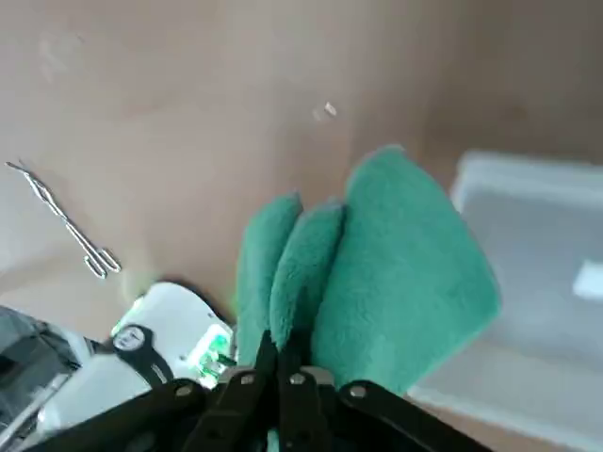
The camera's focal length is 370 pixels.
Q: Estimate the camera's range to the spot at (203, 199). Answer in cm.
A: 48.7
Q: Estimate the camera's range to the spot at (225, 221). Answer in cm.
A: 49.3
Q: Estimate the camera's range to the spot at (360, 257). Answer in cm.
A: 19.0
